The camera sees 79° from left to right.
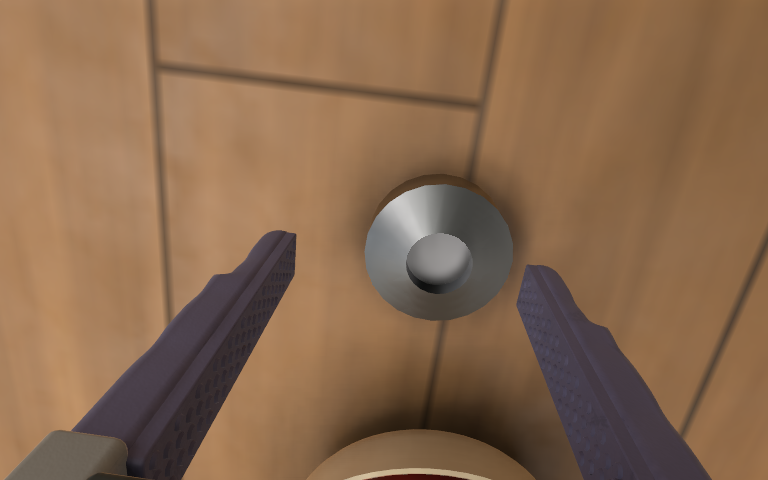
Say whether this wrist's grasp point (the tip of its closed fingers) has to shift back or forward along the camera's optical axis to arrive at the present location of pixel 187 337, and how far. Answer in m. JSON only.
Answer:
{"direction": "back", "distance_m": 0.066}

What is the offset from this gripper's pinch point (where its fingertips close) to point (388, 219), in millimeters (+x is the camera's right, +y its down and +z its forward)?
(-7, -19, 16)

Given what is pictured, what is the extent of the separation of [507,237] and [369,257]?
5.6cm

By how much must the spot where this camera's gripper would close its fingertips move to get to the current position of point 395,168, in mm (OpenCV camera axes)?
(-4, -40, 29)

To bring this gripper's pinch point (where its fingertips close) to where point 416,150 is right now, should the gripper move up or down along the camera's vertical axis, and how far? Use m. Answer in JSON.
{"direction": "up", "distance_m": 0.047}

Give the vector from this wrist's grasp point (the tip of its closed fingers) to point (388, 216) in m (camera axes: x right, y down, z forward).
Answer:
(-0.007, -0.020, 0.016)

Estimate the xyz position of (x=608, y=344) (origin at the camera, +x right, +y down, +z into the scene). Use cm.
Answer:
(5.7, 2.7, 12.0)

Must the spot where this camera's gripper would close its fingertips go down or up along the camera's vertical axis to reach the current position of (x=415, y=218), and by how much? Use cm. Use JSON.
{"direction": "up", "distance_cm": 1.9}

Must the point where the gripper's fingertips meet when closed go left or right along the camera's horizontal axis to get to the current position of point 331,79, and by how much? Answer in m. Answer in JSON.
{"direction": "left", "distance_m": 0.029}

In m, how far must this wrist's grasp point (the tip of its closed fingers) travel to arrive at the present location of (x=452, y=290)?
0.029

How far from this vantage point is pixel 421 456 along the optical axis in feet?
0.627

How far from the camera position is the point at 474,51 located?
17.9 cm

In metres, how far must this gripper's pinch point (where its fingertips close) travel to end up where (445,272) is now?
0.030

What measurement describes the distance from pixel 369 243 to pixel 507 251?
55 millimetres

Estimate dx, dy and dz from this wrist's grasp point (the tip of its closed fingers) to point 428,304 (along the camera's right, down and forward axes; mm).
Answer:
(10, 16, 25)

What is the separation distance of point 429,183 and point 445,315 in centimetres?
5.7

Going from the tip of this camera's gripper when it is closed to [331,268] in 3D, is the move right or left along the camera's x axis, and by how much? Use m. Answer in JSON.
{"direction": "left", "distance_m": 0.033}

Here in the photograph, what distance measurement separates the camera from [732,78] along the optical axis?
0.177 metres

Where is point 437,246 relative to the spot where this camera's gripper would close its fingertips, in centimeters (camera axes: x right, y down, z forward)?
(1.3, -0.8, 2.1)

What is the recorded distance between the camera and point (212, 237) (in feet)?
0.697
